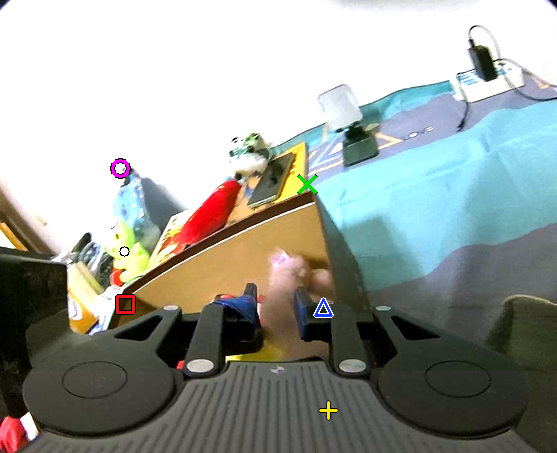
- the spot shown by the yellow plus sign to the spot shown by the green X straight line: 453 millimetres.
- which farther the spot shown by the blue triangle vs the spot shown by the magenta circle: The spot shown by the magenta circle.
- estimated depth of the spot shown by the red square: 316 millimetres.
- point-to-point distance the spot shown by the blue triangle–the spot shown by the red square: 339 millimetres.
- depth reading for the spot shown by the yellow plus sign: 41 millimetres.
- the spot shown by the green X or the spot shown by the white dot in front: The spot shown by the green X.
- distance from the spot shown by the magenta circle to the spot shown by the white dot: 312 millimetres.
